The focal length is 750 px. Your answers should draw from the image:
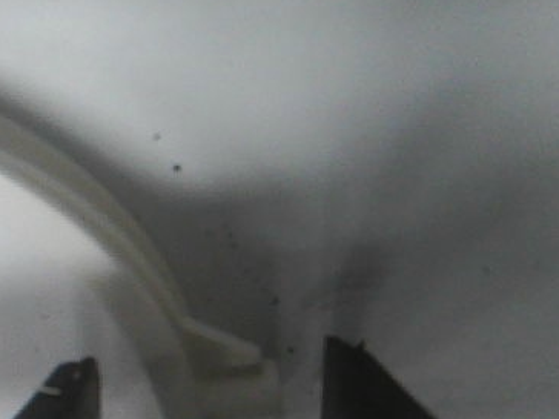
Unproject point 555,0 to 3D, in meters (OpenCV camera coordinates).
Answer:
(0.041, -0.032, 0.120)

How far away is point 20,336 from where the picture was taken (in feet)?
0.41

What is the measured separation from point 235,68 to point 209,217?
0.02 meters

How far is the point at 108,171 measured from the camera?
0.385 feet

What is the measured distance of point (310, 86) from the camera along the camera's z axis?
0.389 feet

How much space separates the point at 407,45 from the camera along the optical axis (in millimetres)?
119

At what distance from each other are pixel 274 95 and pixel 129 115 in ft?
0.07

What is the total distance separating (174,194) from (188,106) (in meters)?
0.01

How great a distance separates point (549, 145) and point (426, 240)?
0.03 metres

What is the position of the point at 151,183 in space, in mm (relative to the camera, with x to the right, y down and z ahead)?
(-20, -4, 119)

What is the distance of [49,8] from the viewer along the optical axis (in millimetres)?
107

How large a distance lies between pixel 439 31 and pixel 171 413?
2.84 inches

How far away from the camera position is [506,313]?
138 millimetres

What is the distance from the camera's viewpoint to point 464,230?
0.431ft

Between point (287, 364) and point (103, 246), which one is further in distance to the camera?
point (287, 364)

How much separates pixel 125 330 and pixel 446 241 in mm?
56

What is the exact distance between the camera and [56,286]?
0.403ft

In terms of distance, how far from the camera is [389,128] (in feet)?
0.40

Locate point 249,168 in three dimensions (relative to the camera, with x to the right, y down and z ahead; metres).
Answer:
(-0.005, -0.007, 0.121)

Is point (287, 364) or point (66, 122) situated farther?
point (287, 364)
